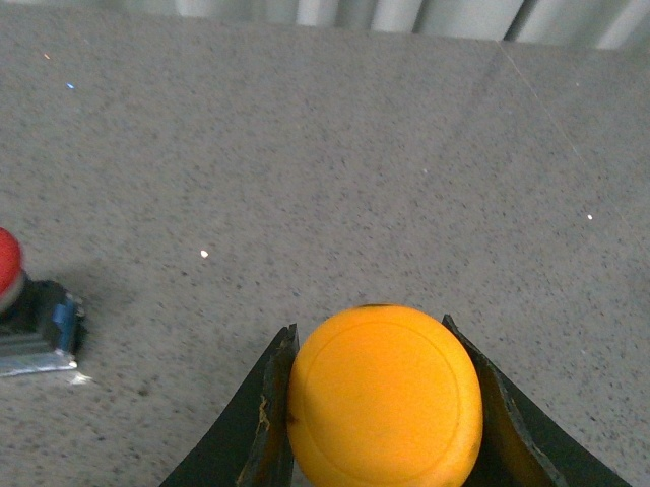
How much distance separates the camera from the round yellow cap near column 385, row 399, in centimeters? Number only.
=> 7
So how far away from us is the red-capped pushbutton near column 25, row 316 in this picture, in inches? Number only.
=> 6
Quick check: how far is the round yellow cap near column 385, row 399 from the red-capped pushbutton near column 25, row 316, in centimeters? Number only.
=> 15
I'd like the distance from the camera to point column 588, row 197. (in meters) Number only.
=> 0.34
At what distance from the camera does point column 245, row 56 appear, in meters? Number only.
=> 0.37
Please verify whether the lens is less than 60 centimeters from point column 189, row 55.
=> Yes.
